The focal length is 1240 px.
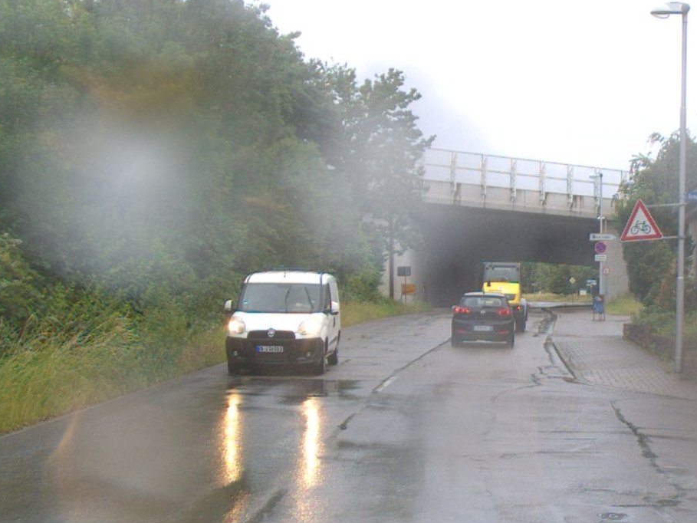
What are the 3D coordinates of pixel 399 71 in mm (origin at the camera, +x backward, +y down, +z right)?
(-78513, -11389, 3213)

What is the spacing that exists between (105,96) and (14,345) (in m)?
13.2

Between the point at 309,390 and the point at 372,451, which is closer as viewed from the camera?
the point at 372,451

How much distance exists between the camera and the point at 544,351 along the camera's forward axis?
101 feet

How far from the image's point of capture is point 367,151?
2974 inches

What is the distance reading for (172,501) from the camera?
8825mm

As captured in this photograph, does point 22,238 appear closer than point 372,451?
No

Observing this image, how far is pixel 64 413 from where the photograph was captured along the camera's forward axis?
15.0m

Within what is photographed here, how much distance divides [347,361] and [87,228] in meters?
7.48

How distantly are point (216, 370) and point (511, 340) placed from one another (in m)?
12.5

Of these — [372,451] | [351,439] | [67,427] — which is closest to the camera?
[372,451]

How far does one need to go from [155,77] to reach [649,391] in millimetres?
14844

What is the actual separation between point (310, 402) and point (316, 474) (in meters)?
11.9

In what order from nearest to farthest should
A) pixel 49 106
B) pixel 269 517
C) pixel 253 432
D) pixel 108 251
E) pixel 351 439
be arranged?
pixel 269 517
pixel 351 439
pixel 108 251
pixel 253 432
pixel 49 106

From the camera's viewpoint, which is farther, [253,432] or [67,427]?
[253,432]

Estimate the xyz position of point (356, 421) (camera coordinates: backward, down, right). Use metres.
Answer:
(-13.90, 1.71, 0.10)

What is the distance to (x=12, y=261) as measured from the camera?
1650cm

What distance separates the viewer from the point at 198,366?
22.7m

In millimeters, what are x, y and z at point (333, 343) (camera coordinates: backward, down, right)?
(-23494, 1480, -282)

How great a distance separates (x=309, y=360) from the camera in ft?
71.9

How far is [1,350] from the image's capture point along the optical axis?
53.1 ft

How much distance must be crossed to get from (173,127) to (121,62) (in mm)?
3878

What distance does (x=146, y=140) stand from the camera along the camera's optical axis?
27.4 metres
